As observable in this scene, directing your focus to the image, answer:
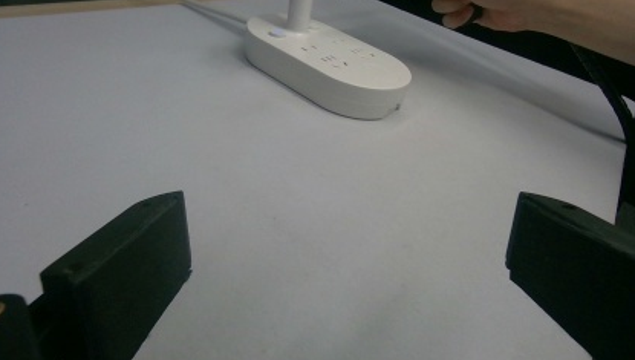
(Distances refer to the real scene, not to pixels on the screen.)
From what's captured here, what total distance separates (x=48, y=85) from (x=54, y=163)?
94 millimetres

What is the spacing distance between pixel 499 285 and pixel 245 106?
0.218m

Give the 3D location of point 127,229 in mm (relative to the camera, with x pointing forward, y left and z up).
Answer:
(69, 40, -10)

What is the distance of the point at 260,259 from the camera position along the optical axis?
0.171 m

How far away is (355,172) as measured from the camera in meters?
0.235

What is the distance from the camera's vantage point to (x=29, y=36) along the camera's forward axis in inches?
11.48

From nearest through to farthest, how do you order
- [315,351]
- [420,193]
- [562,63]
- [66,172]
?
[315,351], [66,172], [420,193], [562,63]

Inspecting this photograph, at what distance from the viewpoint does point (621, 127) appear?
0.349 m

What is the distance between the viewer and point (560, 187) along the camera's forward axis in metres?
0.268

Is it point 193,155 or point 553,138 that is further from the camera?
point 553,138

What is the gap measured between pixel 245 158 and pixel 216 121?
0.151 ft

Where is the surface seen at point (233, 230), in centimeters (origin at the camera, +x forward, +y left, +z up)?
(18.1, 4.6, -2.7)

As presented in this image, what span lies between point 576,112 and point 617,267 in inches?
16.17

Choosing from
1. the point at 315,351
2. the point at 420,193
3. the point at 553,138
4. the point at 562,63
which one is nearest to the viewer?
the point at 315,351

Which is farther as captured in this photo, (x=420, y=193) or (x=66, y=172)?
(x=420, y=193)

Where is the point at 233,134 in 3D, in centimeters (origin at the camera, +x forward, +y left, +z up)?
(24.2, 6.1, 3.3)

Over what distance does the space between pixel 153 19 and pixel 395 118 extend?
0.948 feet

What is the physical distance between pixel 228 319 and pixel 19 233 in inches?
4.33

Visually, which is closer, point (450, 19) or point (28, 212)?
point (28, 212)

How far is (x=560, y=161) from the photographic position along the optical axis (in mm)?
297

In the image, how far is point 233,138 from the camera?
0.238m

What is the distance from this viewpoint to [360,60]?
0.996 feet

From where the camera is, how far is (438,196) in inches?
9.14
